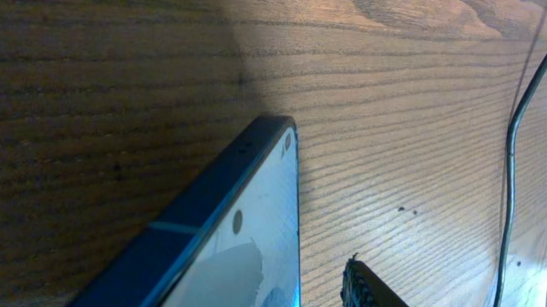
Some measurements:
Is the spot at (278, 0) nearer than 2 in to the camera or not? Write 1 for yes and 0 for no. 0
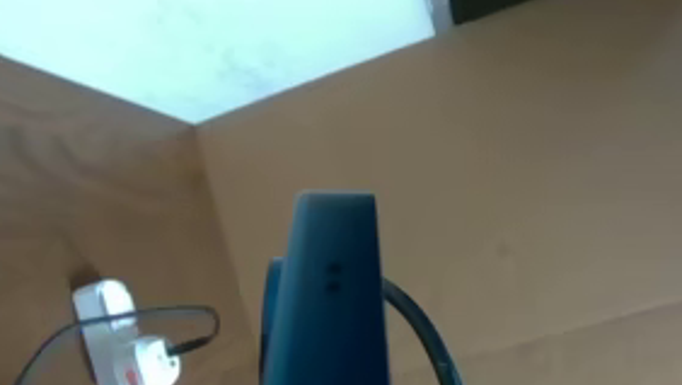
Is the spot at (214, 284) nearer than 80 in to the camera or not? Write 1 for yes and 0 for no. 1
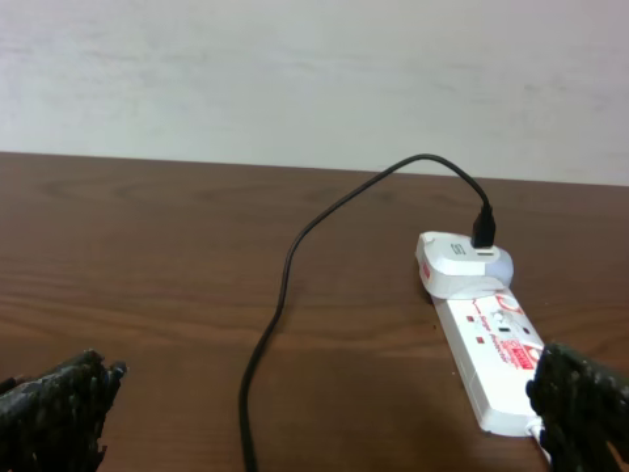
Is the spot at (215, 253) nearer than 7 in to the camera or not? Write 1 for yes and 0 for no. 0
